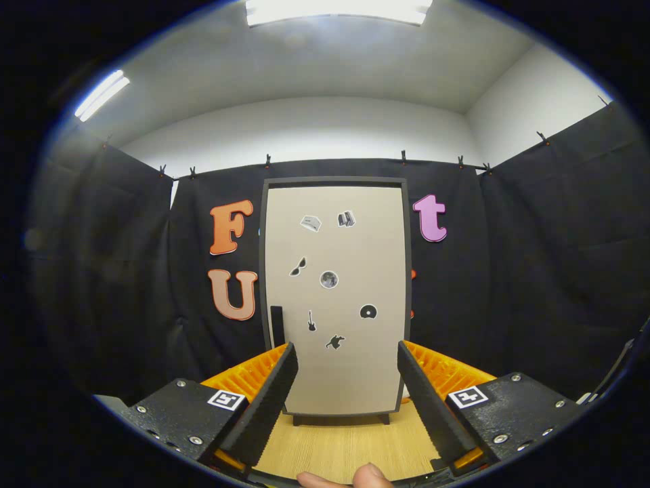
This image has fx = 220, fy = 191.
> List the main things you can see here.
Cabinet, stickers, colorful letters, black curtains, ceiling lights, gripper jaws, fingertips
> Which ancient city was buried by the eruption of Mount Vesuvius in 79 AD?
Pompeii
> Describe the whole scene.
A pale cabinet with a dark frame stands in front of black curtains, with stickers scattered over its door. Large colorful letters hang on the curtains on either side, and there are lights on the ceiling above. Black and orange gripper jaws reach in from the bottom, and some fingertips show at the lower edge.
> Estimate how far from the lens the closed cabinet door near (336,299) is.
49.2 centimetres
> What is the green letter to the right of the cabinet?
It's a pinkish-purple letter t, not green.
